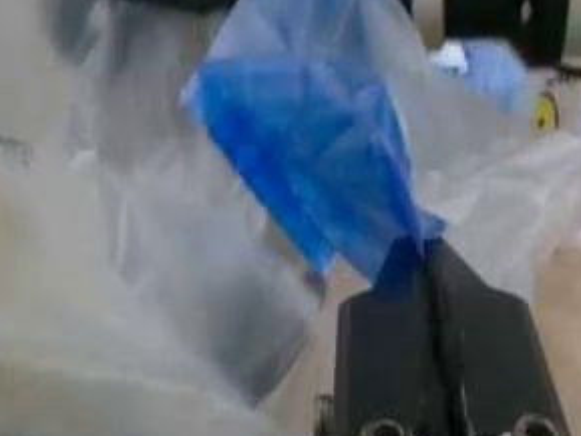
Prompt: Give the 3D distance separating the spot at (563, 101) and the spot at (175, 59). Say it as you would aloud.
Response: Eighty-four centimetres

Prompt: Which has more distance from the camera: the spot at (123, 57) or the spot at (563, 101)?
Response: The spot at (563, 101)

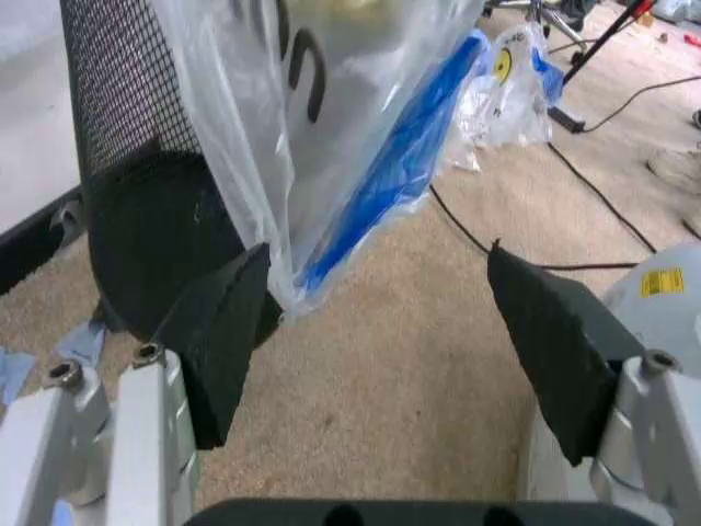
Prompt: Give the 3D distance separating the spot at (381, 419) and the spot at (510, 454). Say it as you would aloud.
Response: Seventeen centimetres

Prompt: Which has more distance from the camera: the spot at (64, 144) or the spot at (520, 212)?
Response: The spot at (520, 212)

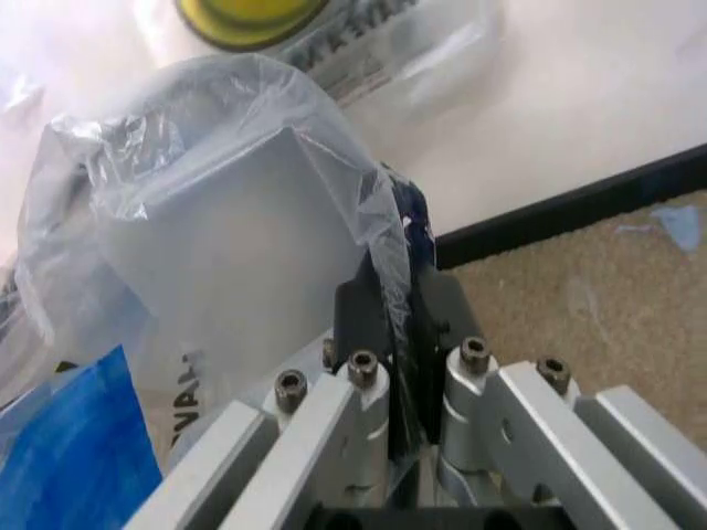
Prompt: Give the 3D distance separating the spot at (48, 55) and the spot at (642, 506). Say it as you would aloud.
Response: Fifty-one centimetres

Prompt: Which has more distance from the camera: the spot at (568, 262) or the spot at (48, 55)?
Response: The spot at (568, 262)

